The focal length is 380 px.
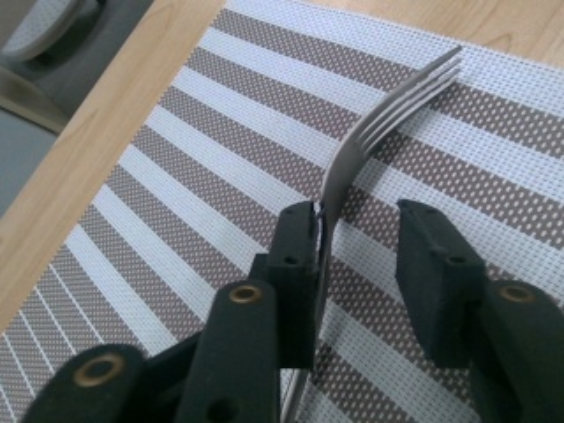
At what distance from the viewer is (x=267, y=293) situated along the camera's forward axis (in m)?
0.069

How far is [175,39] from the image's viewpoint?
0.199 m

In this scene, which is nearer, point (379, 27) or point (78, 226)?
point (379, 27)

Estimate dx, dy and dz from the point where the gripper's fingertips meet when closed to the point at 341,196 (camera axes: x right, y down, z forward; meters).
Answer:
(-0.001, -0.012, 0.011)

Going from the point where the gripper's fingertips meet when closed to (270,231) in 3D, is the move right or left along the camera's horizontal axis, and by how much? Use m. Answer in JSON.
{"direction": "left", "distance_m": 0.024}

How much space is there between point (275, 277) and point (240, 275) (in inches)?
2.52

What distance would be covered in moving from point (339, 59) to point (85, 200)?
5.38 inches

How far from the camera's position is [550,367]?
49 millimetres

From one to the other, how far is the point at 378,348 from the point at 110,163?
153 mm

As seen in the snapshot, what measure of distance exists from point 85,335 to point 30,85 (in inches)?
67.29

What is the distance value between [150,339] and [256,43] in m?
0.129

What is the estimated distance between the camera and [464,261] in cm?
6.7

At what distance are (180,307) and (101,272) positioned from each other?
49 mm

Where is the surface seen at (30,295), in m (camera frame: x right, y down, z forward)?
(-0.117, 0.039, 0.190)

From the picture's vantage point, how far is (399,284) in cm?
10.3

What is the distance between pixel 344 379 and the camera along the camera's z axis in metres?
0.107

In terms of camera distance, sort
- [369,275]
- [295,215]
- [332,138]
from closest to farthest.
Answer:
[295,215], [369,275], [332,138]

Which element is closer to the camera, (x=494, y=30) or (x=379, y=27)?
(x=494, y=30)

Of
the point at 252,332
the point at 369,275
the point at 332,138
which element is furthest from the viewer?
the point at 332,138

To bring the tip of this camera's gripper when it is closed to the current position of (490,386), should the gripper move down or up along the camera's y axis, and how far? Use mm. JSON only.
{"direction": "down", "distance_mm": 22}

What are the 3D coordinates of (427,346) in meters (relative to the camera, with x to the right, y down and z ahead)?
(0.029, 0.027, 0.074)

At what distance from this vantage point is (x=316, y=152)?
0.135m

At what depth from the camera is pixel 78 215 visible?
0.192m

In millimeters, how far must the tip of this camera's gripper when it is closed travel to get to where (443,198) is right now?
29

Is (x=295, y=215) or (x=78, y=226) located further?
(x=78, y=226)

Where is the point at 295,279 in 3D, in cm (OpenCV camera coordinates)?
(0.3, 1.3, 7.1)

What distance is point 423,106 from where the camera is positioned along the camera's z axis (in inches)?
4.71
